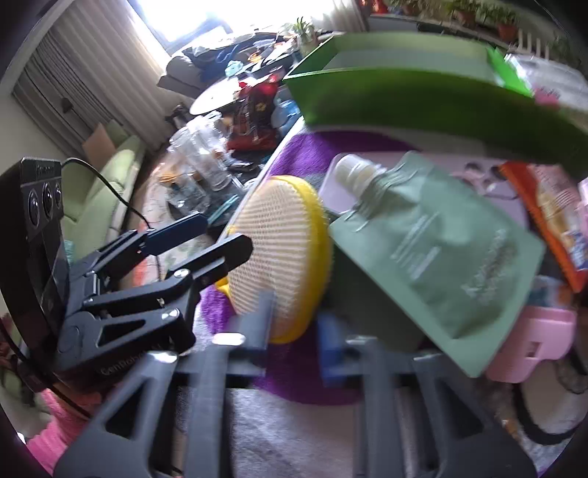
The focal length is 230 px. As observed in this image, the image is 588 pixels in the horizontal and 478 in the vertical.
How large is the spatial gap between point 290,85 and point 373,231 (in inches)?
7.67

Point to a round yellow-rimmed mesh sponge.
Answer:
(272, 254)

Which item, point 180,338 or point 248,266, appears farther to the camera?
point 248,266

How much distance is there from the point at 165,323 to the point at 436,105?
10.03 inches

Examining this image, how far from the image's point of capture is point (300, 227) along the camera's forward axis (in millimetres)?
105

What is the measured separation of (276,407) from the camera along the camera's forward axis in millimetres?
121

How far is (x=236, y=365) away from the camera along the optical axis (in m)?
0.07

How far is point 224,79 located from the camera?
105.2 cm

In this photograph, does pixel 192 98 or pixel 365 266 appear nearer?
pixel 365 266

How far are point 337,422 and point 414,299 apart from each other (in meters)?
0.09

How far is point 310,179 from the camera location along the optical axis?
20.4 centimetres

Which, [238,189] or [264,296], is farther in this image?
[238,189]

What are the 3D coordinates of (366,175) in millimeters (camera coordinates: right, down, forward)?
(41, -37, 120)

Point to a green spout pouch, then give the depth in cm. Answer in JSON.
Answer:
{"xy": [434, 243], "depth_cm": 9.6}

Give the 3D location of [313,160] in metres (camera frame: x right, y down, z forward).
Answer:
(0.018, -0.080, 0.216)

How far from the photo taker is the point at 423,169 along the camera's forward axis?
12.1cm

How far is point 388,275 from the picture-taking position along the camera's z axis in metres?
0.10

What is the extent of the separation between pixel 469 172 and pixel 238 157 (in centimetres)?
61.5

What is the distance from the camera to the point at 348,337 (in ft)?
0.25
